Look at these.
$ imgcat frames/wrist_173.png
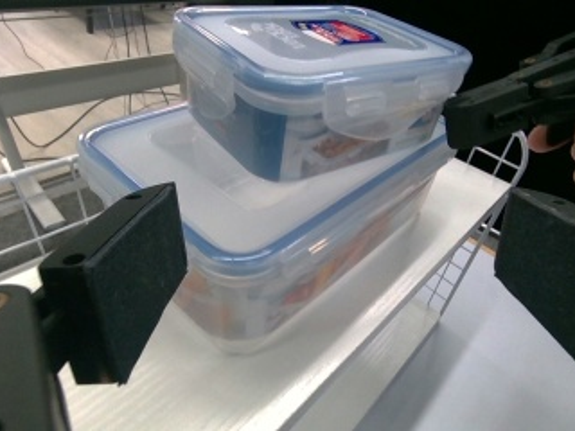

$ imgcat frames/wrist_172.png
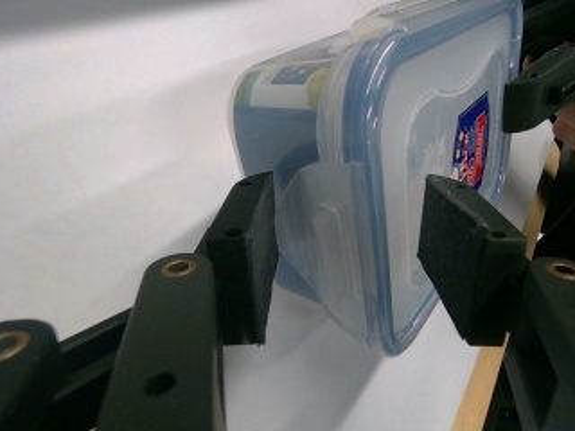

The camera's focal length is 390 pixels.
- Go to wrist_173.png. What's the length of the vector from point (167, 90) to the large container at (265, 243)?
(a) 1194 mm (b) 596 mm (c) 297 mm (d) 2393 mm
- d
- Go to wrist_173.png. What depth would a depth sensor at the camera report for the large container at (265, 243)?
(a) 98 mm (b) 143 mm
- b
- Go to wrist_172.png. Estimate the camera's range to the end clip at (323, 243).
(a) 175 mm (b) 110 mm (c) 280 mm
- b
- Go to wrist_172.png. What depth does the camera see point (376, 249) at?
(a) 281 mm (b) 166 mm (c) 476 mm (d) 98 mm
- d
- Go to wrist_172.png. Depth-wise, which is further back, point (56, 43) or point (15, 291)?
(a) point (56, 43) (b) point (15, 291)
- a
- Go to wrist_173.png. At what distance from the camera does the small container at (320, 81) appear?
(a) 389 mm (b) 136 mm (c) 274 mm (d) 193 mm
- b
